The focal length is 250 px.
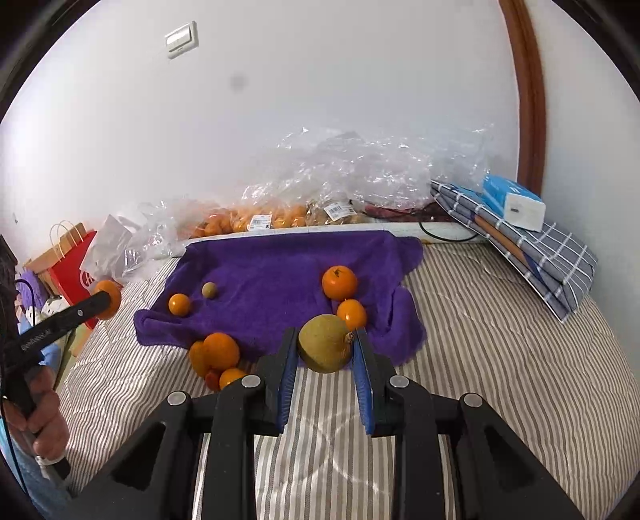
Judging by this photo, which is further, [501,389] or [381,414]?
[501,389]

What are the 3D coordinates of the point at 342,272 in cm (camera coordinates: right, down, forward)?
(2.1, 0.0, 29.1)

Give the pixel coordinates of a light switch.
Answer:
[182, 39]

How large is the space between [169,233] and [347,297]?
1.224 ft

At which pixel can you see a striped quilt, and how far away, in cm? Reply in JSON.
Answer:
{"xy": [499, 340], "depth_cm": 21.9}

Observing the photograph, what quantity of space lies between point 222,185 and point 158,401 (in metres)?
0.492

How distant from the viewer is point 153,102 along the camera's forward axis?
400 millimetres

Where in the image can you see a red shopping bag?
[74,268]

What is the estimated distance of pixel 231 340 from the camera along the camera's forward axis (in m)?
0.226

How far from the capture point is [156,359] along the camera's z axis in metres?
0.261

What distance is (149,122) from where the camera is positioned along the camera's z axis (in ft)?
1.414

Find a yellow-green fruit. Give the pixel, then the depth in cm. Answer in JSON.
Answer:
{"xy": [325, 343], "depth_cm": 10.4}

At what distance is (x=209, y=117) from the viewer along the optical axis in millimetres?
442

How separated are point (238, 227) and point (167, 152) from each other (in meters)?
0.305

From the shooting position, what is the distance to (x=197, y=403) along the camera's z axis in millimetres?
66

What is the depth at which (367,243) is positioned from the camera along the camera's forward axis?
36.2 centimetres

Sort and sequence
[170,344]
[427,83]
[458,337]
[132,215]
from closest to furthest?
1. [458,337]
2. [170,344]
3. [427,83]
4. [132,215]

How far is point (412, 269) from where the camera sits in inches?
13.44

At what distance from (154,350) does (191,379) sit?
9.4 centimetres

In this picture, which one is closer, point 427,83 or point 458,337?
point 458,337

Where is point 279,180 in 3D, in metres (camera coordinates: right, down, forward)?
(-0.101, -0.201, 0.508)
